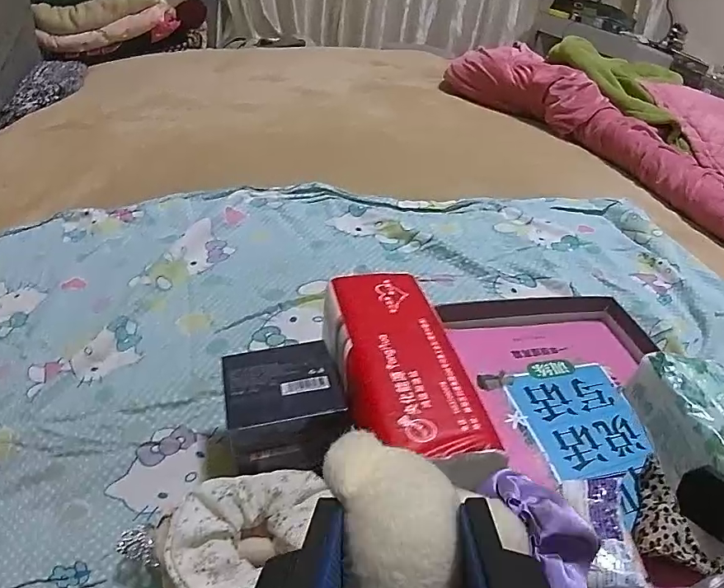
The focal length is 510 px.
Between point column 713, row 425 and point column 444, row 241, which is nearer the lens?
Point column 713, row 425
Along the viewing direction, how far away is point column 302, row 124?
Around 904 millimetres
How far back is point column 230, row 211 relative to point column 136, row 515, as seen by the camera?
Around 321 millimetres
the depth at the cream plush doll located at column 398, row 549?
Around 99 millimetres
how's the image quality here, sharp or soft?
It's a bit soft and grainy, with fine details smeared.
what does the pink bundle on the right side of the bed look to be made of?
soft quilted fabric
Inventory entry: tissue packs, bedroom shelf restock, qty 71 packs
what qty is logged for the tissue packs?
The entry logs 71 packs.
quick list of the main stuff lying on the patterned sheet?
dark box, red tissue pack, plush toy, scrunchie, blue booklet, pink item in dark-rimmed tray
